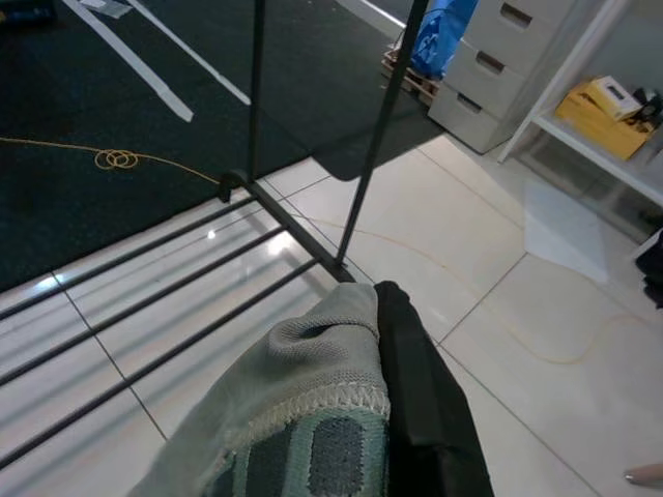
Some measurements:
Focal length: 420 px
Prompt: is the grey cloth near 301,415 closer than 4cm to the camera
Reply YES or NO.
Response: NO

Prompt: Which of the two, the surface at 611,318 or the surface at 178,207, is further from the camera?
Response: the surface at 611,318

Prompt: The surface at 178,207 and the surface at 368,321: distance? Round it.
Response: 99cm

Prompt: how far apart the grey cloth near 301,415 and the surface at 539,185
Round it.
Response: 159cm

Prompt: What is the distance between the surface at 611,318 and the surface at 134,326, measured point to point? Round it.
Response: 120cm

